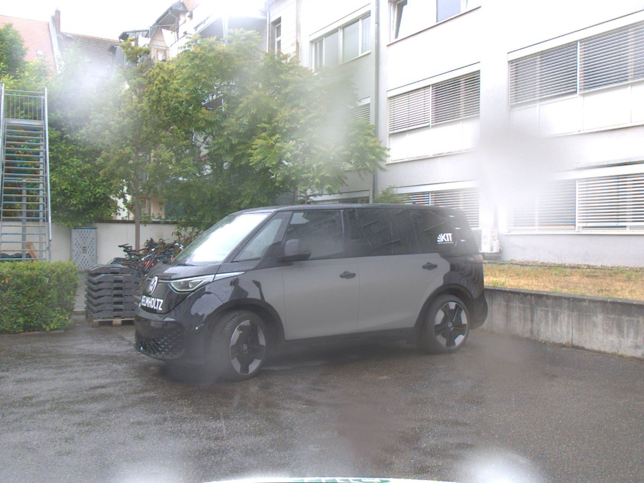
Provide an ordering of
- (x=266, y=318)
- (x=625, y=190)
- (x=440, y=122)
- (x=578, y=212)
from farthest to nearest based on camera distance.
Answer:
(x=440, y=122) > (x=578, y=212) > (x=625, y=190) > (x=266, y=318)

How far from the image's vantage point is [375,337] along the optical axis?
784 cm

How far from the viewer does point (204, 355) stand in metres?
6.80

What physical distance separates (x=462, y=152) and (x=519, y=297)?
30.9 ft

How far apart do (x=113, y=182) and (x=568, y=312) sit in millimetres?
14847

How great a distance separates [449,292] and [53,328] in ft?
20.1

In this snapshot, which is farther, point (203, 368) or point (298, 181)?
point (298, 181)

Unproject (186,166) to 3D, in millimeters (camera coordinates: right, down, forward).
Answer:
(-3902, -2075, 18664)

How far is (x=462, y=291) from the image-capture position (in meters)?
8.85

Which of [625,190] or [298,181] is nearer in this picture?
[625,190]

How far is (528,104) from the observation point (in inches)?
658

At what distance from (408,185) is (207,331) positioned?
14266mm

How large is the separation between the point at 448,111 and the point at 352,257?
12444 millimetres

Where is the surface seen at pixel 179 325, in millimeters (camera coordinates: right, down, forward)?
(-1515, 846, 6889)

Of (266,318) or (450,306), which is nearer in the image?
(266,318)

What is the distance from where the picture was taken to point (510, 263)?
15.7m

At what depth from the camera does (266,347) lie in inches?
288

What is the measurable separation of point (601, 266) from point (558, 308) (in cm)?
559

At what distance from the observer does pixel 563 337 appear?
9.03m

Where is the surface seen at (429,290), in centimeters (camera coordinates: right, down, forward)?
(137, 59, 832)

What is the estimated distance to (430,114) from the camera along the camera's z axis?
65.2 ft

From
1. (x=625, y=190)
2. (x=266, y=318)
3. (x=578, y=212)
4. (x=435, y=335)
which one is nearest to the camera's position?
(x=266, y=318)

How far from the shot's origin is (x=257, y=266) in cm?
714
